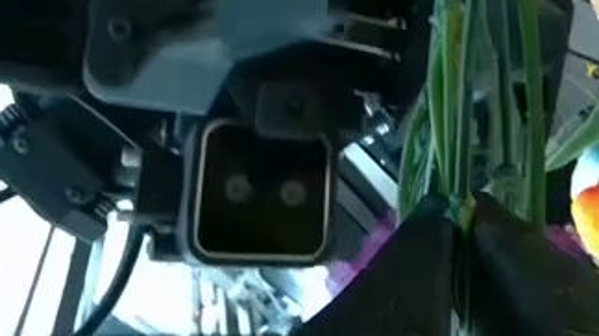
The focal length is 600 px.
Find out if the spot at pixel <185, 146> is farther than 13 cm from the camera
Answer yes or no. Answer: yes
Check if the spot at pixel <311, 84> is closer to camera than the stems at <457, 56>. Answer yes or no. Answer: no
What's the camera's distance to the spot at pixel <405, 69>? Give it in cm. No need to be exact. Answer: 18 cm
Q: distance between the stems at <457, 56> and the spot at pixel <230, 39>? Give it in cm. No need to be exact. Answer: 6 cm
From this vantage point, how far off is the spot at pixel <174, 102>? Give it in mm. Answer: 156 mm
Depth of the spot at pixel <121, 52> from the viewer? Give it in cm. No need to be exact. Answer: 14 cm
